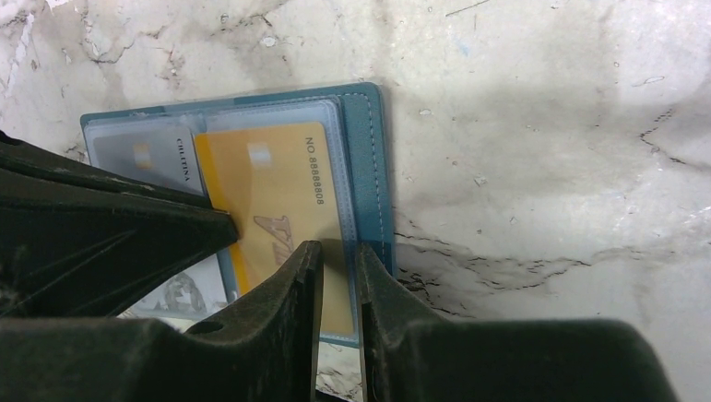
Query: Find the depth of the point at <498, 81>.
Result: ~0.121m
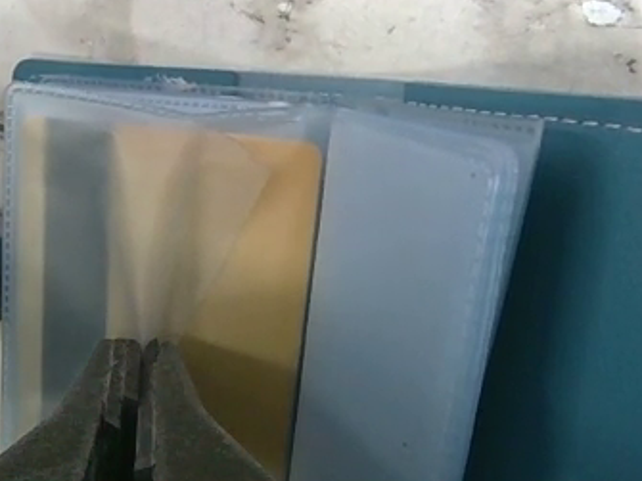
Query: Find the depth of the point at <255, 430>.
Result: ~0.139m
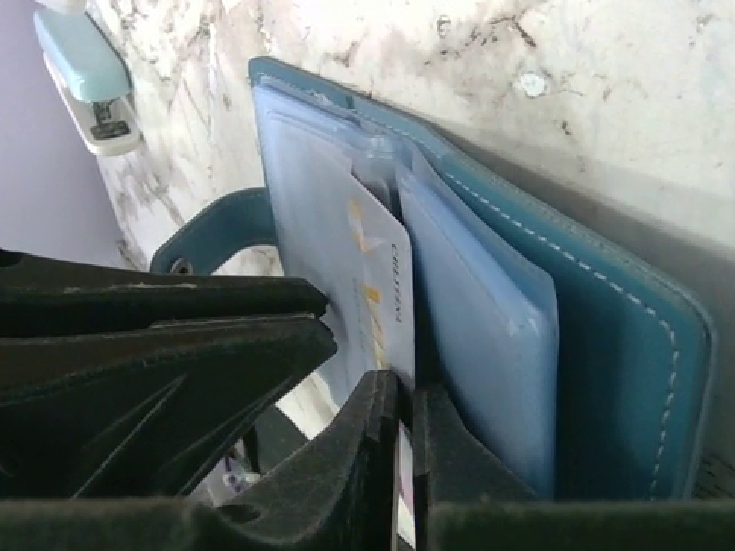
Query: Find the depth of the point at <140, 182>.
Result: ~0.461m
